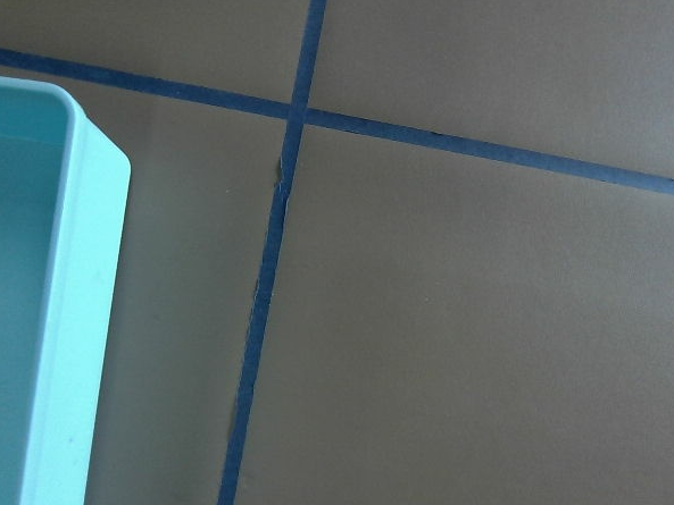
The spot at pixel (126, 232) is at a depth of 319 mm.
As far as I can tell, the spot at pixel (325, 263) is 328 mm from the camera.
The image puts the spot at pixel (424, 426) at a depth of 332 mm.
Relative to the camera, the spot at pixel (467, 9) sits at a depth of 333 mm.
The actual distance between the spot at pixel (597, 496) and the spot at pixel (25, 217) is close to 397 mm.
The spot at pixel (25, 217) sits 312 mm from the camera.
